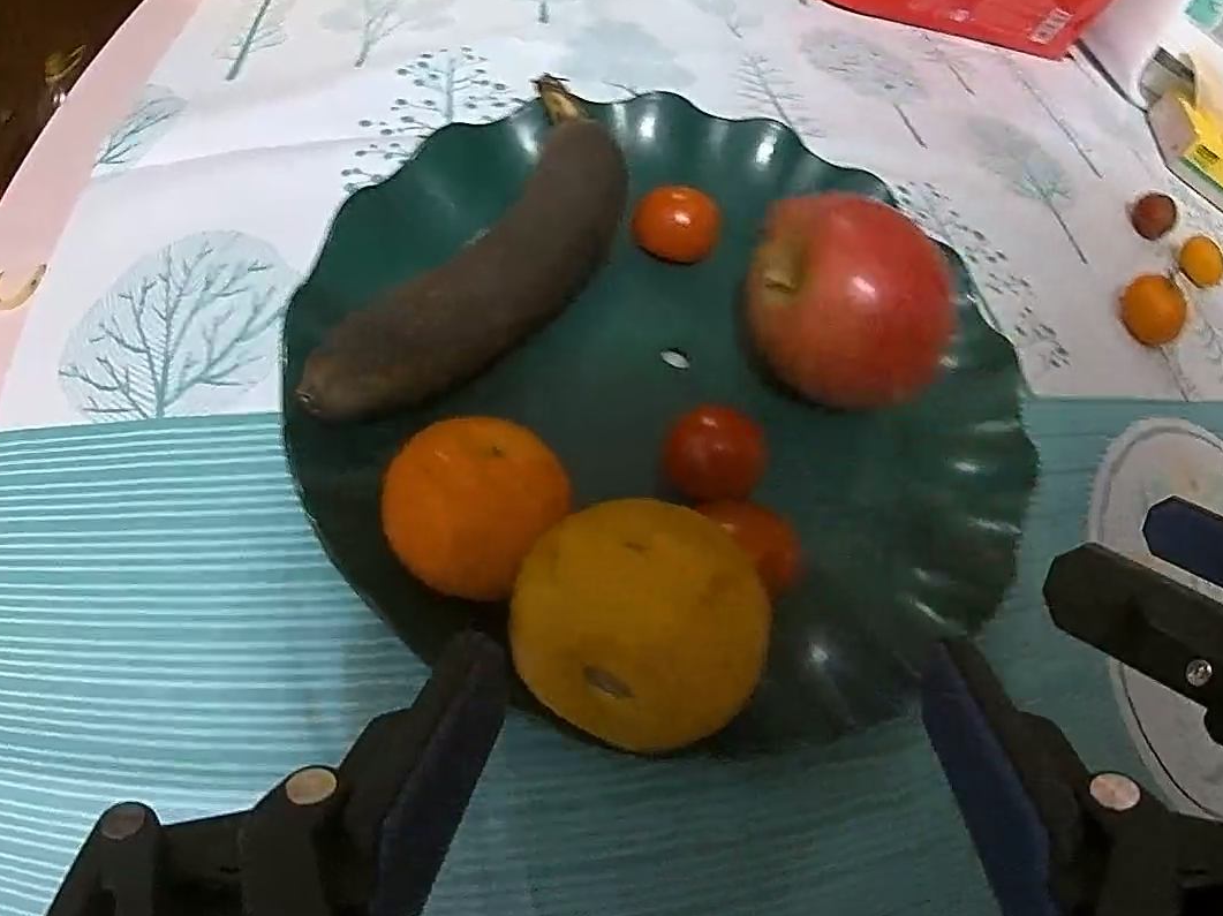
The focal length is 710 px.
Is the dark green scalloped plate at (x=940, y=514) less or more of a hazard to an arm working on the right side of the view than to one on the left?
more
On a slide of this picture viewed from its reverse side, which way from the blackened banana is the red apple, right or left?
left
Suppose the red apple and a cup placed at the exact middle of the image trade positions. Which way does the cup travel, left or right?
right
From the camera's own point of view, is the dark green scalloped plate at (x=940, y=514) toward its left or right?
right
